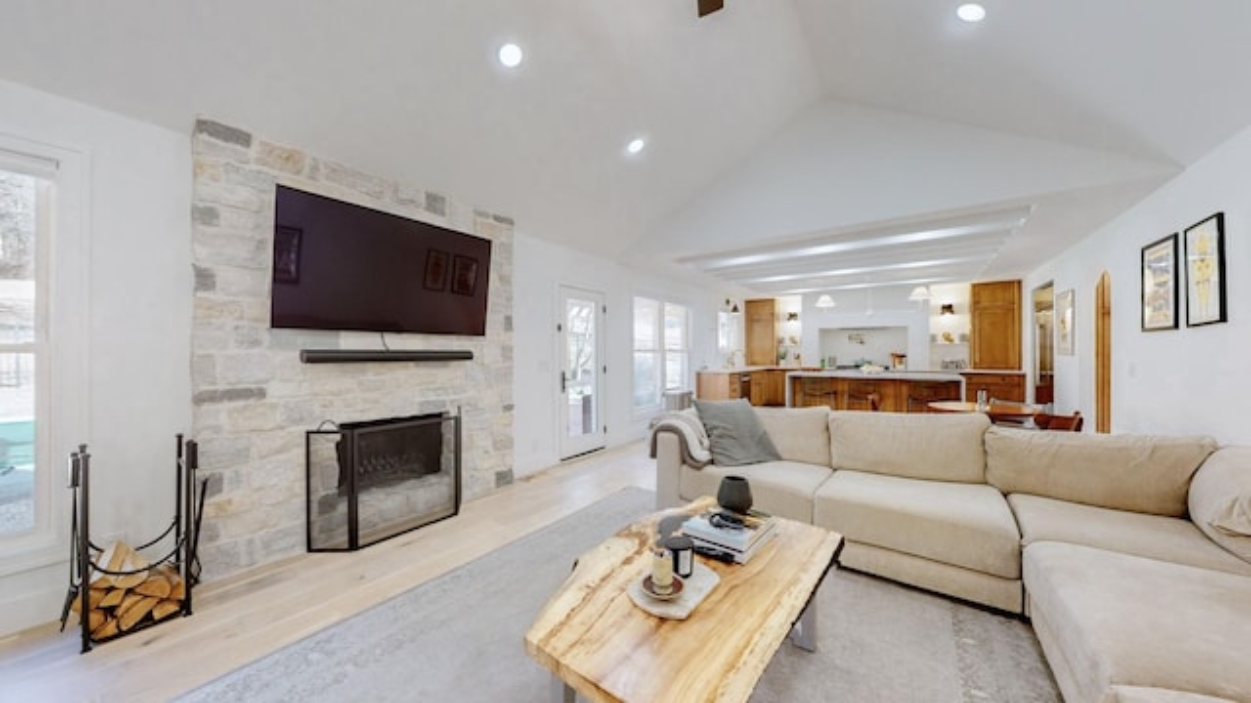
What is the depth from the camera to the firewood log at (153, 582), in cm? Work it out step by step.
Edge pixels: (134, 588), (171, 588)
Actual span across the view: about 17.7 cm
Span in pixels = 171 - 134 = 37 px
Focal length: about 460 px
Distance from the camera = focal length * actual span / span in pixels = 460 * 17.7 / 37 = 220.1 cm
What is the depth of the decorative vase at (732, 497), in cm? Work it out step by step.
Edge pixels: (735, 475), (735, 513)
Actual span across the view: about 15.7 cm
Span in pixels = 513 - 475 = 38 px
Distance from the camera = focal length * actual span / span in pixels = 460 * 15.7 / 38 = 190.1 cm
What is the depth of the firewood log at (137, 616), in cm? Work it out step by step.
Edge pixels: (120, 630), (157, 597)
Actual span across the view: about 22.8 cm
Span in pixels = sqrt((157 - 120)^2 + (630 - 597)^2) = 50 px
Distance from the camera = focal length * actual span / span in pixels = 460 * 22.8 / 50 = 209.8 cm
